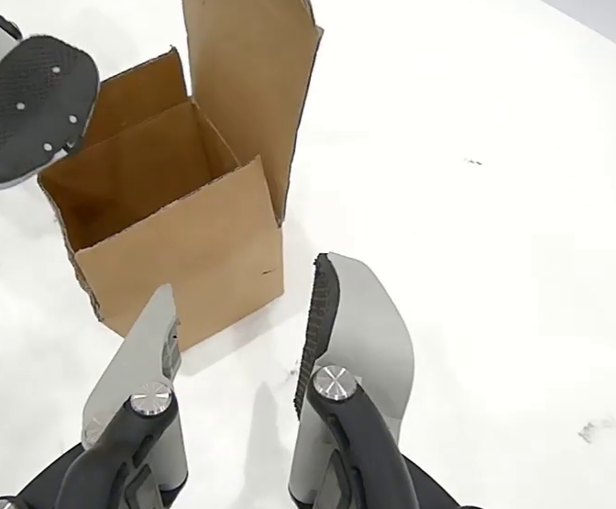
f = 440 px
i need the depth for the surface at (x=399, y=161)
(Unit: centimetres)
Approximately 28 centimetres.
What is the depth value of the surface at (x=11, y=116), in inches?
It's about 6 inches away.
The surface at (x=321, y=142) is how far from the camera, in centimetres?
The depth is 29 centimetres.
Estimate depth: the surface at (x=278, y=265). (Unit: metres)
Estimated at 0.22 metres.
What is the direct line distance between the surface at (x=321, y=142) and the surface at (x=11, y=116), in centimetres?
They're about 18 centimetres apart.
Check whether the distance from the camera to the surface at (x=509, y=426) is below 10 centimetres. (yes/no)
No.
